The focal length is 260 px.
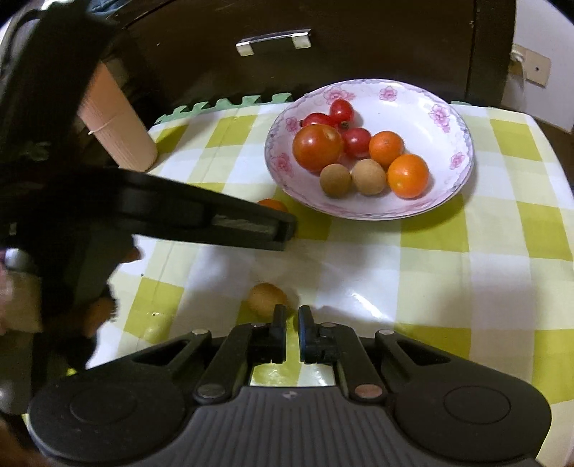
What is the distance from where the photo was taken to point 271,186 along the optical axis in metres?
0.249

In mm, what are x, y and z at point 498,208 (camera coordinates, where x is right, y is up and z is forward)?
(180, 35, 176)

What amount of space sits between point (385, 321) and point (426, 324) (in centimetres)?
2.9

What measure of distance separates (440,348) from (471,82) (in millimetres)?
287

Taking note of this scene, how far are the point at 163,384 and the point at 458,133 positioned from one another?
260 mm

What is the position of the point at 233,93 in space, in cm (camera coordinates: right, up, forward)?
(-8.1, 23.0, 34.1)

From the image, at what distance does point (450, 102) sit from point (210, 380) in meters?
0.357

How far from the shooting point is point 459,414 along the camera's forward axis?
1.65 inches

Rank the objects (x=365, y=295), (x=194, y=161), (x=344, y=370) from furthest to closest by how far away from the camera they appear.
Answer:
(x=194, y=161), (x=365, y=295), (x=344, y=370)

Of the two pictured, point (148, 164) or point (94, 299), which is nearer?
point (94, 299)

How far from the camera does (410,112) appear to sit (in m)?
0.228

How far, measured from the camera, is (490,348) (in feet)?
0.442

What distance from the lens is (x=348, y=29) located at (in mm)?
216

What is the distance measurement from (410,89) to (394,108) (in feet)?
0.093

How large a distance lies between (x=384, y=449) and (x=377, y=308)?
0.467 ft

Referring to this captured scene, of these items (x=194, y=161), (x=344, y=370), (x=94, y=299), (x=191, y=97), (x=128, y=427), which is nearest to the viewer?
(x=128, y=427)

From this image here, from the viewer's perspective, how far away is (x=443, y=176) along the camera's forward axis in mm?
186

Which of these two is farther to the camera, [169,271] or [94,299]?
[169,271]

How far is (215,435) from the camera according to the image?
42 millimetres

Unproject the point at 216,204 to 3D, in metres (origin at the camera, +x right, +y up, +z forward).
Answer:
(-0.025, 0.016, 0.092)

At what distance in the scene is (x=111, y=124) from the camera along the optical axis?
0.786 ft

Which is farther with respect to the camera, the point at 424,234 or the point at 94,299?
the point at 424,234

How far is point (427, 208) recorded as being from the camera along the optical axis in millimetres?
159
